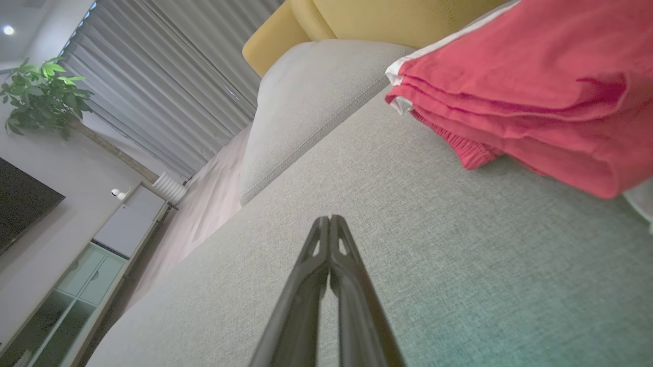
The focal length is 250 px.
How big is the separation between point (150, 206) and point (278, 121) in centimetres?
261.2

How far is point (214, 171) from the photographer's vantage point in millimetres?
2949

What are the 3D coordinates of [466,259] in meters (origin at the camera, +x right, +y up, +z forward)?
(0.077, -0.031, 0.138)

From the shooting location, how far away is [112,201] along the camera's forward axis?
269.1 centimetres

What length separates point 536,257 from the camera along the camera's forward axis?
11.9cm

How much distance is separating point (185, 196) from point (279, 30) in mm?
2210

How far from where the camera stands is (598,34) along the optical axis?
10.9cm

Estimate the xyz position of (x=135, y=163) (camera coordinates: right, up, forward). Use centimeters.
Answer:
(-231.4, 49.4, 299.6)

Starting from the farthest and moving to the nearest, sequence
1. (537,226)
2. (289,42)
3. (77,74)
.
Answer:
(77,74)
(289,42)
(537,226)

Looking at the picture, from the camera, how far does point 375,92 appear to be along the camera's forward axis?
522 millimetres

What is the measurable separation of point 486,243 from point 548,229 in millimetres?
29

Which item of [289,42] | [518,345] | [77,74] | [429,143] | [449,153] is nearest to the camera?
[518,345]

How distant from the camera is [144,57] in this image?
2981mm

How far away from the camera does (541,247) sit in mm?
120

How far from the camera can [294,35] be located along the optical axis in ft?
7.736

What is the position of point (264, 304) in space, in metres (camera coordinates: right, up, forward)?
(-0.053, -0.086, 0.215)

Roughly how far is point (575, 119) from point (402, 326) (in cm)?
12.3

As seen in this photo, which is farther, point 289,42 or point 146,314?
point 289,42

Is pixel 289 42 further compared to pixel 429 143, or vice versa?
pixel 289 42

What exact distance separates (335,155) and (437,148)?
13.6cm

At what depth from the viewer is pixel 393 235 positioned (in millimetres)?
176

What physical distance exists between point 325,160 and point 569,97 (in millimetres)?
246

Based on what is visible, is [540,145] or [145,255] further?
[145,255]
